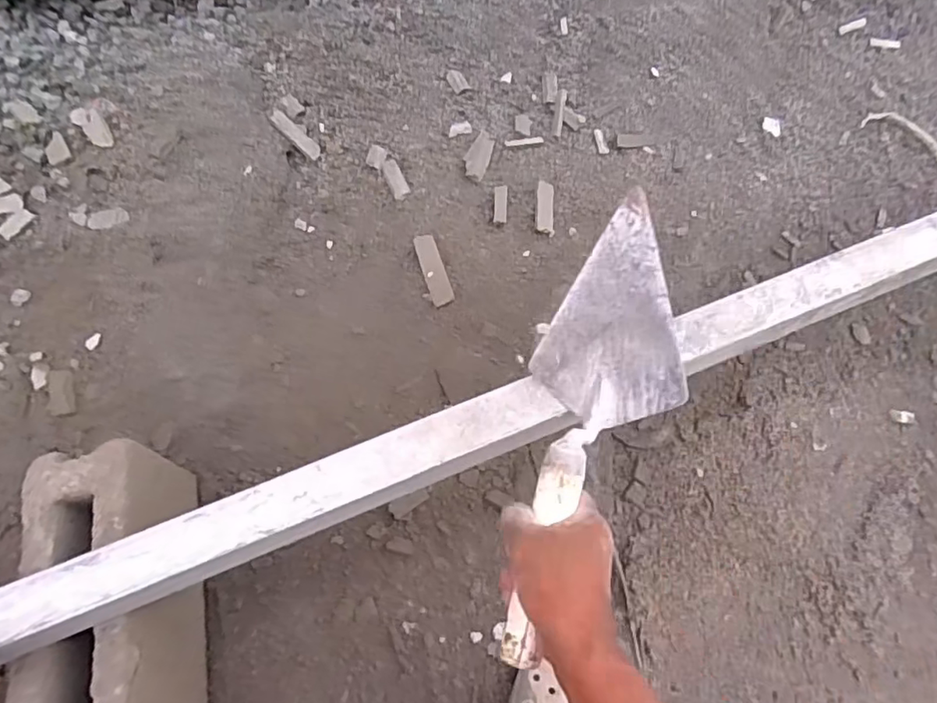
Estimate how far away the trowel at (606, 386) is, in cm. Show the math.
Opposite edges: (639, 187), (515, 667)
True size ≈ 39.4 cm
Size in pixels = sqrt((639 - 515)^2 + (667 - 187)^2) = 496 px
Focal length ≈ 590 px
Depth = focal length * true size / size in pixels = 590 * 39.4 / 496 = 46.9 cm
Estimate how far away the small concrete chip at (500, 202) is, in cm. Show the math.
Opposite edges: (500, 185), (499, 225)
True size ≈ 5.9 cm
Size in pixels = sqrt((500 - 499)^2 + (225 - 185)^2) = 40 px
Depth = focal length * true size / size in pixels = 590 * 5.9 / 40 = 87.0 cm
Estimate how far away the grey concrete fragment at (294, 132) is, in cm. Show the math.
Opposite edges: (271, 111), (319, 157)
True size ≈ 10.2 cm
Size in pixels = sqrt((319 - 271)^2 + (157 - 111)^2) = 66 px
Depth = focal length * true size / size in pixels = 590 * 10.2 / 66 = 91.2 cm
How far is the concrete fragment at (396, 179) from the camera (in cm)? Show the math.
Opposite edges: (385, 160), (404, 198)
True size ≈ 6.4 cm
Size in pixels = sqrt((404 - 385)^2 + (198 - 160)^2) = 42 px
Depth = focal length * true size / size in pixels = 590 * 6.4 / 42 = 89.9 cm
